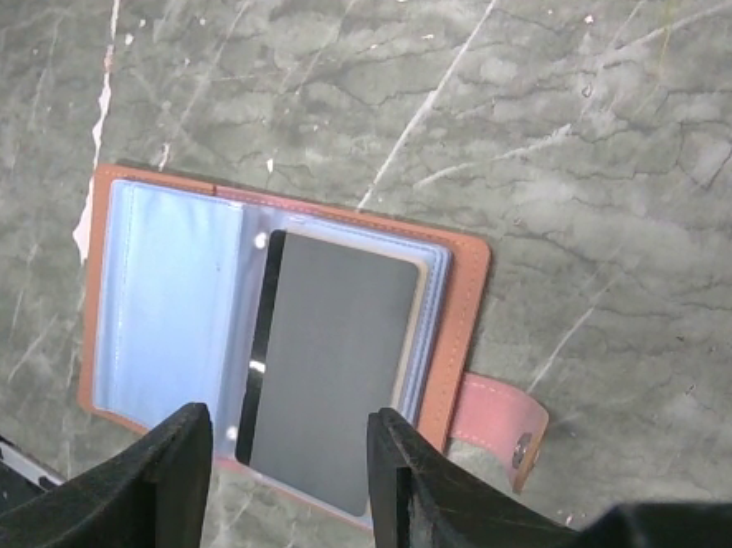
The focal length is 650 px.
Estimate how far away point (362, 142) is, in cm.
20.7
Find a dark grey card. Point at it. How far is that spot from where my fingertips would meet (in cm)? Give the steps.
Where the fingertips would meet: at (299, 413), depth ≈ 14.9 cm
Dark grey card: at (342, 299), depth ≈ 20.7 cm
Forward = object depth - fingertip depth = 20.7 - 14.9 = 5.8 cm
Right of the fingertips ≈ 1.3 cm
Down from the fingertips ≈ -3.0 cm
Total distance = √(forward² + right² + down²) = √(5.8² + 1.3² + (-3.0)²) = 6.7 cm
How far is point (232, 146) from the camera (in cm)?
23.1
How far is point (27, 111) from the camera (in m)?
0.281
